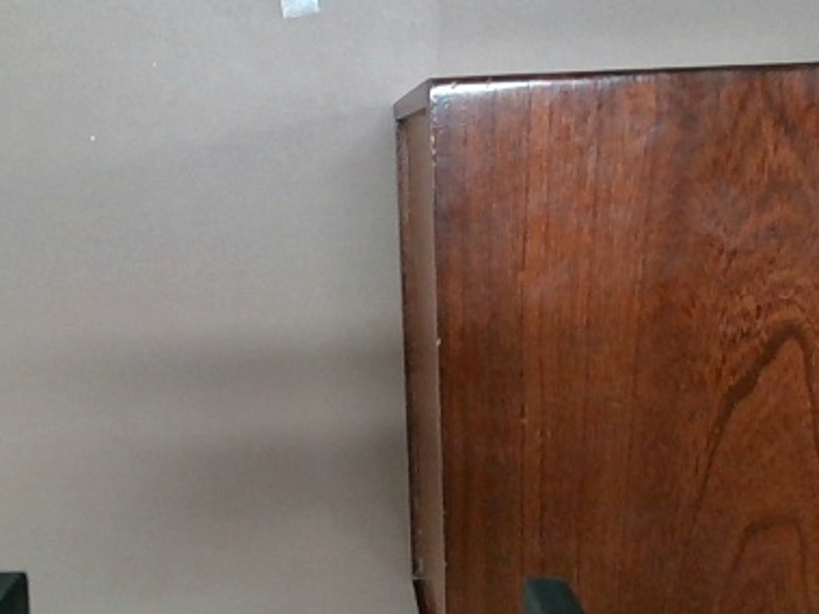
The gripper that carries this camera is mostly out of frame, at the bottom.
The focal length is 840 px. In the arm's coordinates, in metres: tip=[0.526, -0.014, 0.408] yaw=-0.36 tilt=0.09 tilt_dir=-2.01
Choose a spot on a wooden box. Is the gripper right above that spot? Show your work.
Wooden box: pixel (709, 292)
Going straight down, the gripper lands at: (320, 264)
Offset right in the image ≈ 0.174 m
Offset up in the image ≈ 0.018 m (measured in the arm's xy plane; from this camera angle, the point appears below the landing spot)
Image right, in the arm's axes = (cos(yaw), sin(yaw)) = (cos(-0.36), sin(-0.36)) = (0.936, -0.352)
Image up, in the arm's axes = (-sin(yaw), cos(yaw)) = (0.352, 0.936)
Move = offset right × image right + offset up × image up = 0.174 × (0.936, -0.352) + 0.018 × (0.352, 0.936) = (0.169, -0.044) m
Goal = tip + move = (0.526, -0.014) + (0.169, -0.044) = (0.695, -0.058) m
Distance to move = √(0.169² + (-0.044)²) = 0.175 m
Lined up (within 0.02 m)? 0.175 ≥ 0.02, so no
